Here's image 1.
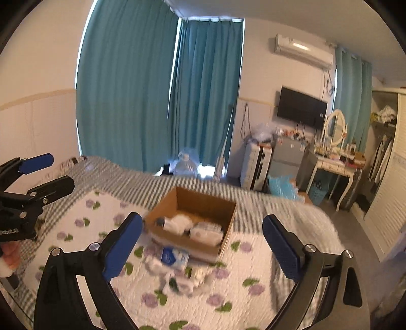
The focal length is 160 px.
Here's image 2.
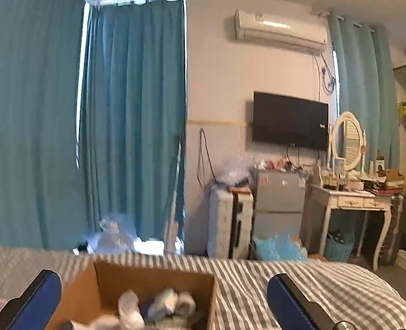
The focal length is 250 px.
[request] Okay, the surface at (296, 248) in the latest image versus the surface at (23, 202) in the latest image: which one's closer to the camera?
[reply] Of the surface at (296, 248) in the latest image and the surface at (23, 202) in the latest image, the shallower in depth is the surface at (23, 202) in the latest image.
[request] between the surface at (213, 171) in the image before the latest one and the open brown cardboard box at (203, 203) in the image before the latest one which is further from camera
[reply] Of the surface at (213, 171) in the image before the latest one and the open brown cardboard box at (203, 203) in the image before the latest one, the more remote from the camera is the surface at (213, 171) in the image before the latest one.
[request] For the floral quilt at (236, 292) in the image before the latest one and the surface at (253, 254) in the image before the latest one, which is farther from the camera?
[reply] From the camera's viewpoint, the farther of the floral quilt at (236, 292) in the image before the latest one and the surface at (253, 254) in the image before the latest one is the surface at (253, 254) in the image before the latest one.
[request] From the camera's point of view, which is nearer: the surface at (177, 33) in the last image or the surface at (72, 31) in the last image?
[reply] Of the surface at (72, 31) in the last image and the surface at (177, 33) in the last image, the one nearer the lens is the surface at (72, 31) in the last image.
